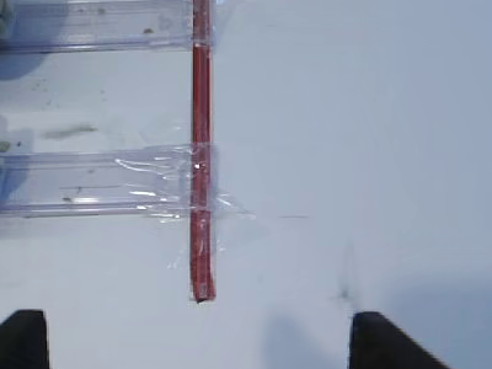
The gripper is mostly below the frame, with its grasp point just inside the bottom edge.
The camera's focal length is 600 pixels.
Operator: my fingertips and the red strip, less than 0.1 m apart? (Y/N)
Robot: N
